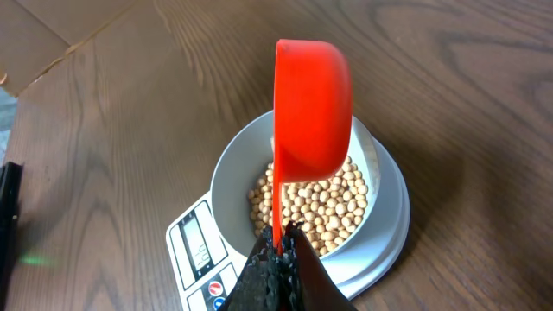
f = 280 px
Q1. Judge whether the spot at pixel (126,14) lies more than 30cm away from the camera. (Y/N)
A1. Y

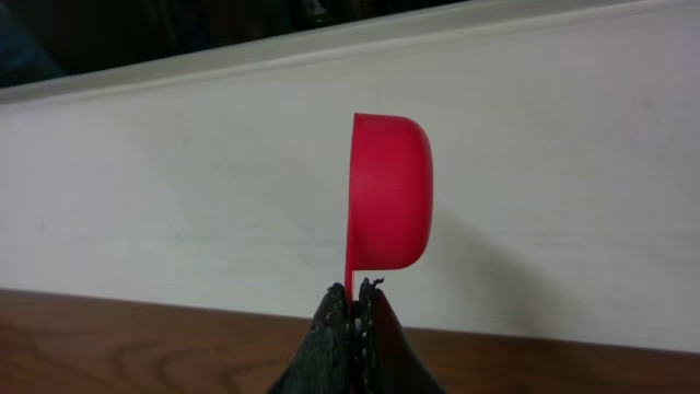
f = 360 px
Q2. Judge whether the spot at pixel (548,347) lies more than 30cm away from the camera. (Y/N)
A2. Y

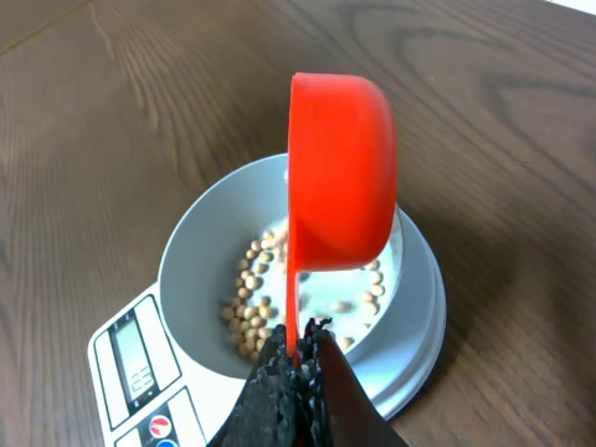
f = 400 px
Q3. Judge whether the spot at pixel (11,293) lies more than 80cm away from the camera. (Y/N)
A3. N

